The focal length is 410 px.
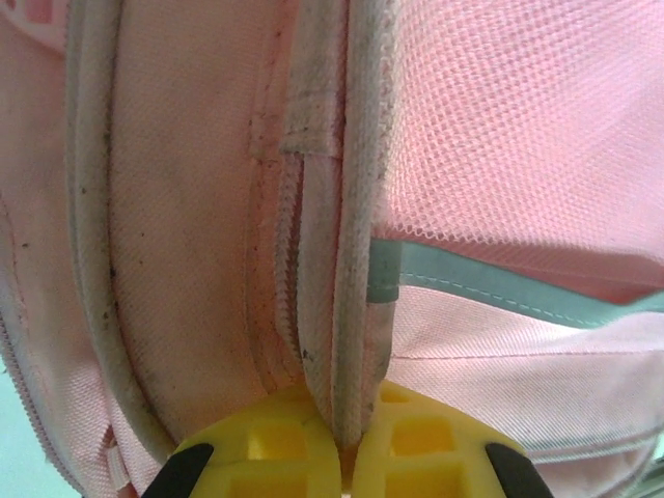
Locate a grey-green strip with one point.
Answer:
[498,285]

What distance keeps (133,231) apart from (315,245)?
0.136 feet

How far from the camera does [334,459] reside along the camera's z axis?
0.199 ft

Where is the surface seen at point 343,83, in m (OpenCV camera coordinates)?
(0.002, -0.027, 0.065)

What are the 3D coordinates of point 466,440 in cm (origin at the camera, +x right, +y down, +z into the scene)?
(2.2, 3.0, 6.5)

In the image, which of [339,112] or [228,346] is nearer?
[339,112]

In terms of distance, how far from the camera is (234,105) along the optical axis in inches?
3.21

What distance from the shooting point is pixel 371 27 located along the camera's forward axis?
0.063 meters

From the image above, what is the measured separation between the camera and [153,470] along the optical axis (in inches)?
3.84

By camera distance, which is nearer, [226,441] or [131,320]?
[226,441]

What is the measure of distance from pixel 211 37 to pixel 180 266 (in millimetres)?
47

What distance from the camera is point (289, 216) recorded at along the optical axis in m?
0.073

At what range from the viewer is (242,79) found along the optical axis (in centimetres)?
8.1

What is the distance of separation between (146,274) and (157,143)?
0.027m

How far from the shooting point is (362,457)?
6.1 centimetres

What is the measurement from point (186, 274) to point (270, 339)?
0.023m

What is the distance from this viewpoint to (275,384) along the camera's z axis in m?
0.095
